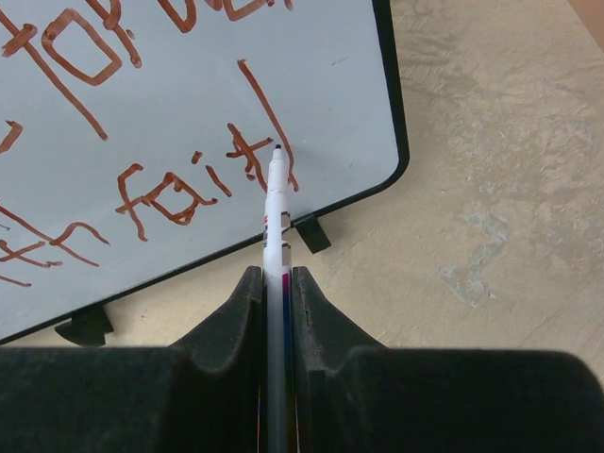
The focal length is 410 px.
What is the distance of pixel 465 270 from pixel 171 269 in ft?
0.594

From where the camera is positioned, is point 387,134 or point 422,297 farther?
point 422,297

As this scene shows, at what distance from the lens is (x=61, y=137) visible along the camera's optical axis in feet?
0.514

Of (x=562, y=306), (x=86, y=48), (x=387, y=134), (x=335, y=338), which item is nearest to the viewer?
(x=335, y=338)

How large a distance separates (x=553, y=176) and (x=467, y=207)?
0.178 ft

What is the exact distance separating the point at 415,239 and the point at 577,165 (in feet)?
0.347

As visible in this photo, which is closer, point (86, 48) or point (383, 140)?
point (86, 48)

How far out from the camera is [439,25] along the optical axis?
0.854 feet

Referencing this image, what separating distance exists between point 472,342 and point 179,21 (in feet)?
0.781

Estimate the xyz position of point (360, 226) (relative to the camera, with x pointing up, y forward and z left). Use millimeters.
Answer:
(0, 264, -37)

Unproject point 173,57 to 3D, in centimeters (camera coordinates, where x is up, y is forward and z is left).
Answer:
(6.0, 14.5, 4.6)

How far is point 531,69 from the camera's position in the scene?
0.843ft

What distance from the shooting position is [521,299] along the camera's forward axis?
0.257 meters

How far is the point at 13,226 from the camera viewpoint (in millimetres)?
184

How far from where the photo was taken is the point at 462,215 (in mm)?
259

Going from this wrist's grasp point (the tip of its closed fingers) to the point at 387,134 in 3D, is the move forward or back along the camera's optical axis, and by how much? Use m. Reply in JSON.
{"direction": "forward", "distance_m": 0.052}

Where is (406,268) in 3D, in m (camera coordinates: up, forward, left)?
(-0.027, 0.262, -0.065)

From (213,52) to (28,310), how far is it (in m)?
0.196

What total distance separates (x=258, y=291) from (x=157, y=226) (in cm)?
11.7

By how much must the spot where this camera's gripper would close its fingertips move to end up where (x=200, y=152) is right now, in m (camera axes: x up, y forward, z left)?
(0.051, 0.032, 0.037)

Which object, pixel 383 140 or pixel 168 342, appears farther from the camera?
pixel 168 342

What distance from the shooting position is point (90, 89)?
0.145 metres

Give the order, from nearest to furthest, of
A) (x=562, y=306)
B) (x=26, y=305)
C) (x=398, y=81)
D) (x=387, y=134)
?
1. (x=398, y=81)
2. (x=387, y=134)
3. (x=26, y=305)
4. (x=562, y=306)

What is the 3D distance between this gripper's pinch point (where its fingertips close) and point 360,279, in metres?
0.124

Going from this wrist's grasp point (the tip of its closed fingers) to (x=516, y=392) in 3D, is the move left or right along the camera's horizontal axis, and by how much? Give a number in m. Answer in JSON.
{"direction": "right", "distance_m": 0.025}

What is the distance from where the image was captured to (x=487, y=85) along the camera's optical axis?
0.259 meters

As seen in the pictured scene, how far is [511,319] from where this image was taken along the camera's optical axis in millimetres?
257
